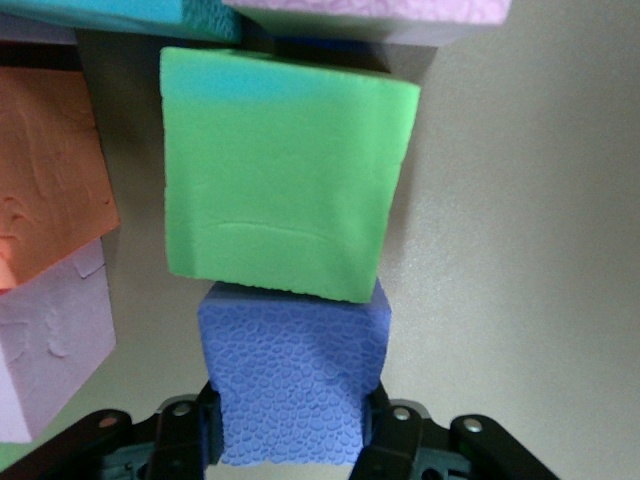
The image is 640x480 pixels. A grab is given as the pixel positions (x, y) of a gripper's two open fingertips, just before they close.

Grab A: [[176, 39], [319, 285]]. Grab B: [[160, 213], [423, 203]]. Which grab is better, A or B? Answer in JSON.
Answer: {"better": "B", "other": "blocked"}

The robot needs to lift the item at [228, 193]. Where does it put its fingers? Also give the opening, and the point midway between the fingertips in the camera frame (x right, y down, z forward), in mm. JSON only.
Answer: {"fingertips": [[159, 167], [417, 209]], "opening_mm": 86, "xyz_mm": [-11, -18, 127]}

